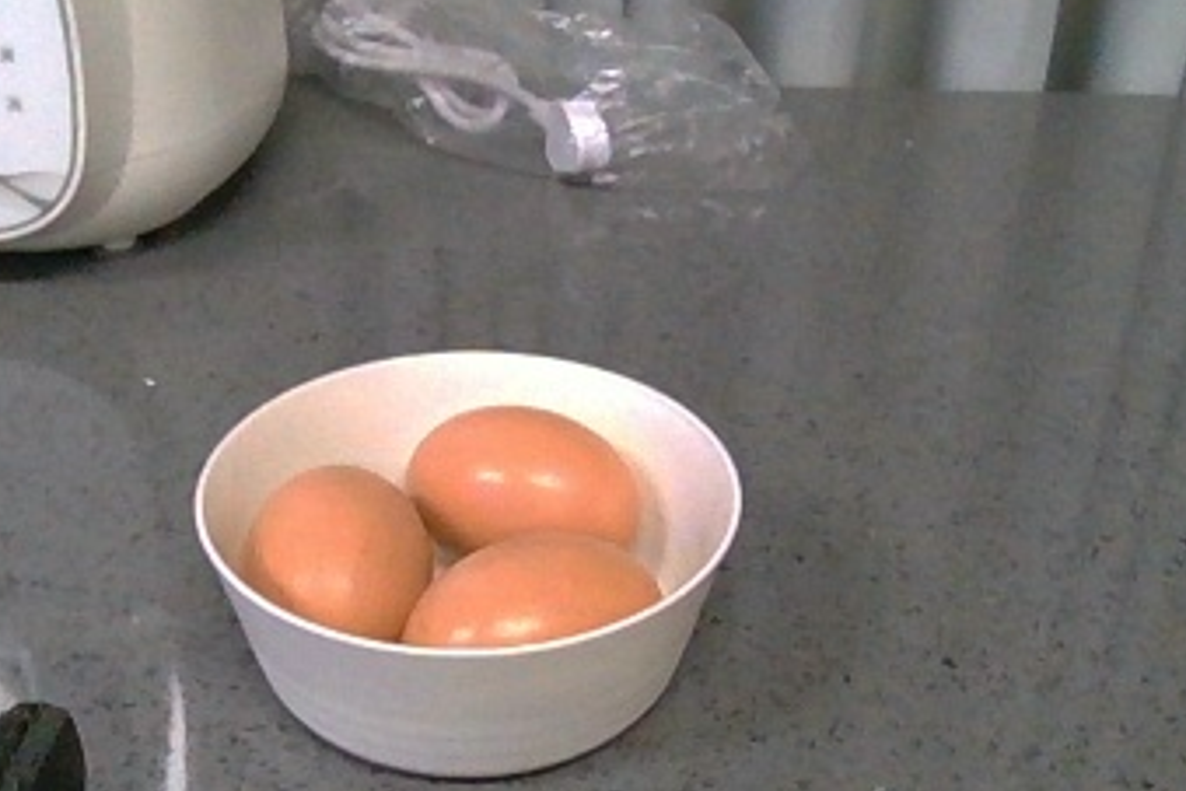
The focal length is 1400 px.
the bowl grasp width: 11.0 centimetres
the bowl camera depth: 27.3 centimetres
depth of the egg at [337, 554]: 29.9 centimetres
